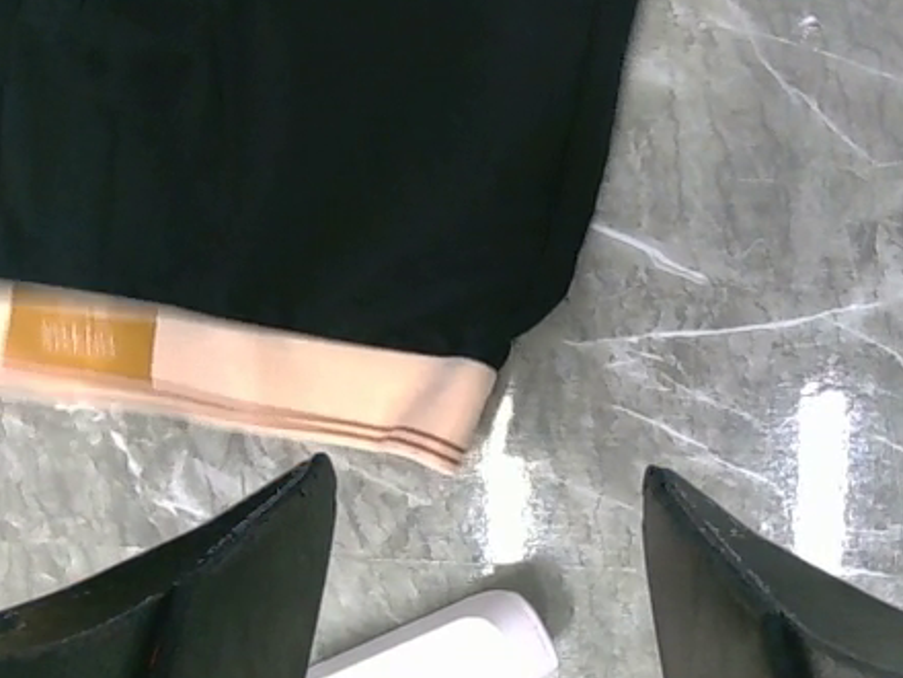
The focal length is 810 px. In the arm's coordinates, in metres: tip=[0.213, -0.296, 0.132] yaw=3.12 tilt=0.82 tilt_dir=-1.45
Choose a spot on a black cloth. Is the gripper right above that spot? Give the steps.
Black cloth: pixel (312, 111)
Going straight down, the gripper lands at: (558, 412)
Gap right in the image ≈ -0.082 m
Gap up in the image ≈ 0.099 m
Image right, in the arm's axes = (cos(yaw), sin(yaw)) = (cos(3.12), sin(3.12)) = (-1.000, 0.022)
Image up, in the arm's axes = (-sin(yaw), cos(yaw)) = (-0.022, -1.000)
Move = gap right * image right + gap up * image up = -0.082 * (-1.000, 0.022) + 0.099 * (-0.022, -1.000) = (0.080, -0.101) m
Goal = tip + move = (0.213, -0.296) + (0.080, -0.101) = (0.293, -0.397) m
Distance to move = sqrt(0.080^2 + (-0.101)^2) = 0.129 m
Lined up (within 0.02 m)? 0.129 >= 0.02, so no
